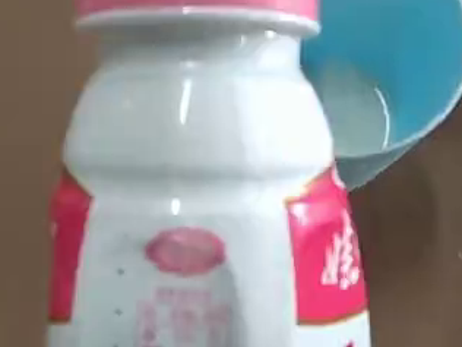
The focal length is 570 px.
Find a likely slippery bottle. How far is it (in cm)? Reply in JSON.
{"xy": [209, 331], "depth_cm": 8.4}
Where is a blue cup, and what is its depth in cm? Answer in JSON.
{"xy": [388, 62], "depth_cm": 22.5}
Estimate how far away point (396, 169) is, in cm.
24.6
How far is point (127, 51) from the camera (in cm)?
9.0
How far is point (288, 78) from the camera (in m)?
0.094
